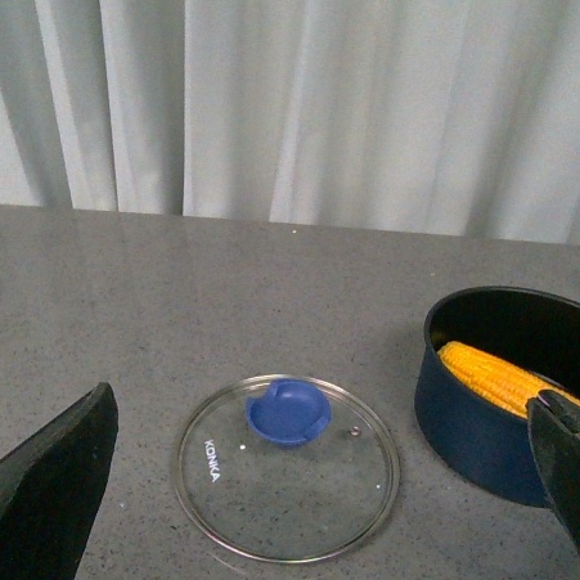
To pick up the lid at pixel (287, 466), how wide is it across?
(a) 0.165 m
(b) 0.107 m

(a) 0.165 m

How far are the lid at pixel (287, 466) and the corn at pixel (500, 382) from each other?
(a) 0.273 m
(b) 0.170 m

(b) 0.170 m

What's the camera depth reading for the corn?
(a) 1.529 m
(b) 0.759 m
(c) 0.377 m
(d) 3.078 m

(c) 0.377 m

